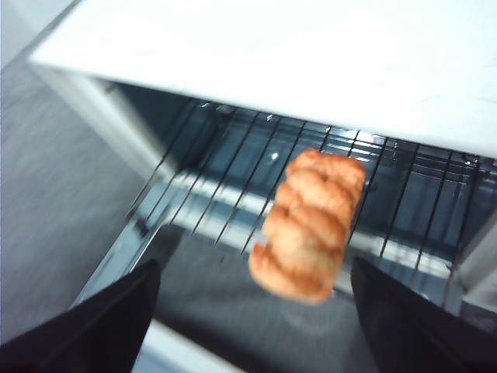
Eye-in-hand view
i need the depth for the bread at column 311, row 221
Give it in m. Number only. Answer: 0.21
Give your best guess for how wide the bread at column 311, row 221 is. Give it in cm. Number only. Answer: 5
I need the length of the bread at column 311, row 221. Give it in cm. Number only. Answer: 10
